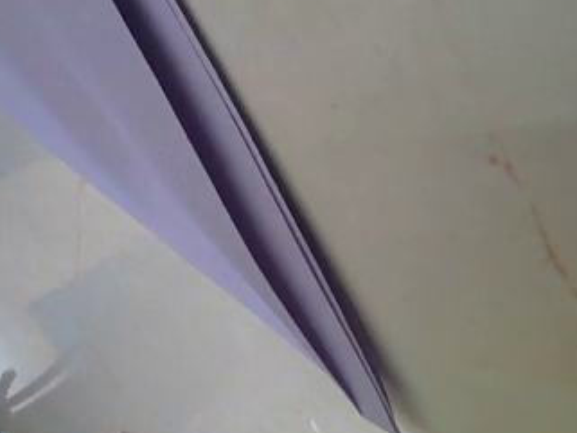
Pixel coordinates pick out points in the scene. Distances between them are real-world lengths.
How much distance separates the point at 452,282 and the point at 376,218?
11 millimetres

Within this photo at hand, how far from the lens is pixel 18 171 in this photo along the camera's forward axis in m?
0.161

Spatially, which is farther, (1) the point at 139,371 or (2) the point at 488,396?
(1) the point at 139,371

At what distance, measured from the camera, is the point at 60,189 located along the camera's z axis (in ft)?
0.485

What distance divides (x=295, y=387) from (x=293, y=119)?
5.0 centimetres

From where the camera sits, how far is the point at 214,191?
0.101 meters

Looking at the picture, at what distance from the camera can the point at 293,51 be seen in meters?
0.076

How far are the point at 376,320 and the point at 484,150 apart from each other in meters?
0.032

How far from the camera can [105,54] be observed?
4.19 inches

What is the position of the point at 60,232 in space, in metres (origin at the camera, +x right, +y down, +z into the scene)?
(-0.049, 0.004, 0.161)

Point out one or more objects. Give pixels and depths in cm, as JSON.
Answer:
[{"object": "paper plane", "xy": [173, 133], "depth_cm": 10.2}]

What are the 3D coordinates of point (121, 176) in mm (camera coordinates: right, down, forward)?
(-27, -6, 123)

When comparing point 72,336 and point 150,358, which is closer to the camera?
point 150,358

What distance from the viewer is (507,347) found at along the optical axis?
0.072 m

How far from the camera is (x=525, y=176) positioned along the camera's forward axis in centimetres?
6.0

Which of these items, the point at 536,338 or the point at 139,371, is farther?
the point at 139,371

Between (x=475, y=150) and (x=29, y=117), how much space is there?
0.334 ft

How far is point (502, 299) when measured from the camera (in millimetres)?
69
